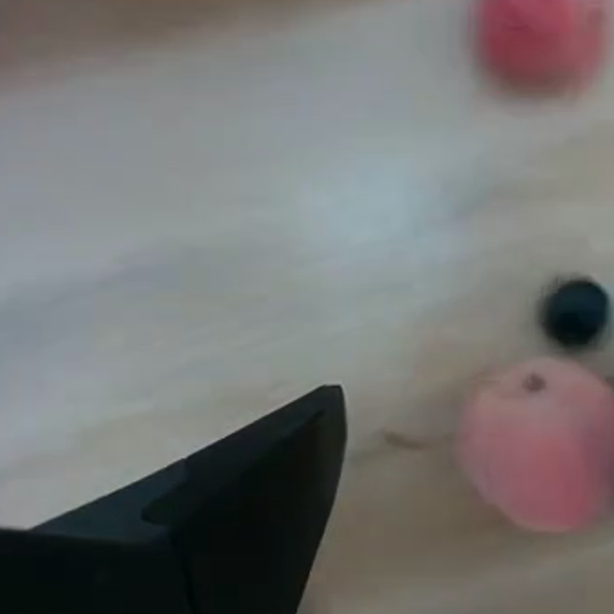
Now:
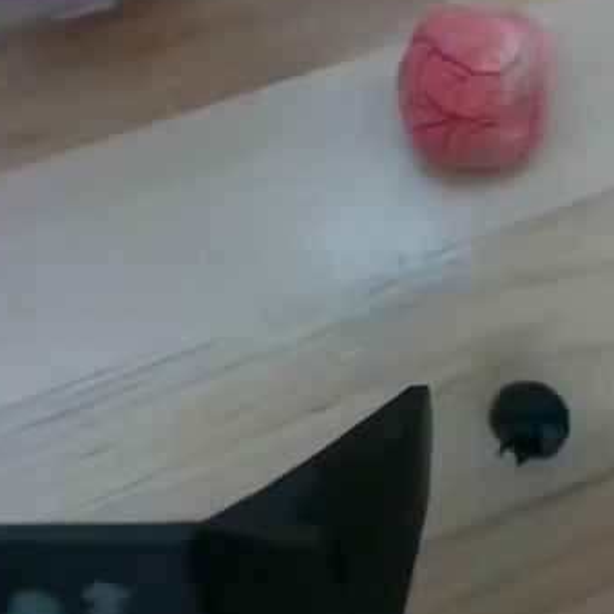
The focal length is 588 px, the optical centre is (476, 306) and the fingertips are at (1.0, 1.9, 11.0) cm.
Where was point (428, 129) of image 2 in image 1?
[505, 35]
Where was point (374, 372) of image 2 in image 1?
[426, 268]
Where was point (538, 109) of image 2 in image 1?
[597, 31]
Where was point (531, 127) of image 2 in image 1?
[590, 47]
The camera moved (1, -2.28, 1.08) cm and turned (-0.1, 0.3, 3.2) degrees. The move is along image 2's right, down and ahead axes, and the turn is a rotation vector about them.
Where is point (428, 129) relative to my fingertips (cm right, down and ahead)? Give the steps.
Same point in image 1: (505, 35)
Lens distortion: small
Corrected for the turn = (505, 35) rotated by (0.1, -0.3, -3.2) degrees = (487, 33)
Shift in y = 33 − 129 = -96 px
Pixels from centre = 33 − 306 = -273 px
Depth = (focal length × move down − pixels from centre × move ahead) / shift = (588 × (-2.28) − (-273) × 1.08) / (-96) = (-1340.64 − (-294.84)) / (-96) = -1045.8 / (-96) = 10.9 cm
Right of the camera = (x − centre x) × depth / focal length = (428 − 476) × 10.9 / 588 = -0.9 cm
Down from the camera = (y − centre y) × depth / focal length = (129 − 306) × 10.9 / 588 = -3.3 cm
Offset = (right, down, depth) − fingertips = (-0.9, -3.3, 10.9) − (1.0, 1.9, 11.0) = (-1.9, -5.2, -0.1) cm
Between the fingers? no
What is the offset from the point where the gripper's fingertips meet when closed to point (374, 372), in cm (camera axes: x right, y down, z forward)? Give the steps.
Same point in image 1: (426, 268)
Lens distortion: small
Corrected for the turn = (426, 268) rotated by (0.1, -0.3, -3.2) degrees = (421, 270)
Shift in y = 270 − 372 = -102 px
Pixels from centre = 270 − 306 = -36 px
Depth = (focal length × move down − pixels from centre × move ahead) / shift = (588 × (-2.28) − (-36) × 1.08) / (-102) = (-1340.64 − (-38.88)) / (-102) = -1301.76 / (-102) = 12.8 cm
Right of the camera = (x − centre x) × depth / focal length = (374 − 476) × 12.8 / 588 = -2.2 cm
Down from the camera = (y − centre y) × depth / focal length = (372 − 306) × 12.8 / 588 = 1.4 cm
Offset = (right, down, depth) − fingertips = (-2.2, 1.4, 12.8) − (1.0, 1.9, 11.0) = (-3.2, -0.5, 1.8) cm
Between the fingers? no
